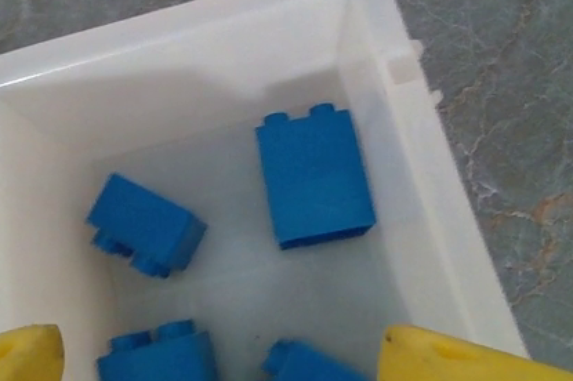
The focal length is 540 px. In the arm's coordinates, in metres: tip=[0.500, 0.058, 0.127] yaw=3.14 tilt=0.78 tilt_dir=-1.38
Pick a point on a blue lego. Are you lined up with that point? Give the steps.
Blue lego: pixel (311, 156)
Spot straight below the gripper: (274, 335)
Gap right in the image: about 0.017 m
Gap up in the image: about 0.056 m
Image right, in the arm's axes = (cos(yaw), sin(yaw)) = (cos(3.14), sin(3.14)) = (-1.000, 0.002)
Image up, in the arm's axes = (-sin(yaw), cos(yaw)) = (-0.002, -1.000)
Move = gap right * image right + gap up * image up = 0.017 * (-1.000, 0.002) + 0.056 * (-0.002, -1.000) = (-0.017, -0.056) m
Goal = tip + move = (0.500, 0.058) + (-0.017, -0.056) = (0.483, 0.002) m
Distance to move = sqrt((-0.017)^2 + (-0.056)^2) = 0.059 m
Lined up (within 0.02 m)? 0.059 >= 0.02, so no
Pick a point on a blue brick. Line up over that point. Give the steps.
Blue brick: pixel (145, 228)
Spot straight below the gripper: (274, 335)
Gap right in the image: about -0.038 m
Gap up in the image: about 0.034 m
Image right, in the arm's axes = (cos(yaw), sin(yaw)) = (cos(3.14), sin(3.14)) = (-1.000, 0.002)
Image up, in the arm's axes = (-sin(yaw), cos(yaw)) = (-0.002, -1.000)
Move = gap right * image right + gap up * image up = -0.038 * (-1.000, 0.002) + 0.034 * (-0.002, -1.000) = (0.038, -0.034) m
Goal = tip + move = (0.500, 0.058) + (0.038, -0.034) = (0.538, 0.024) m
Distance to move = sqrt(0.038^2 + (-0.034)^2) = 0.051 m
Lined up before moving (within 0.02 m)? 0.051 >= 0.02, so no
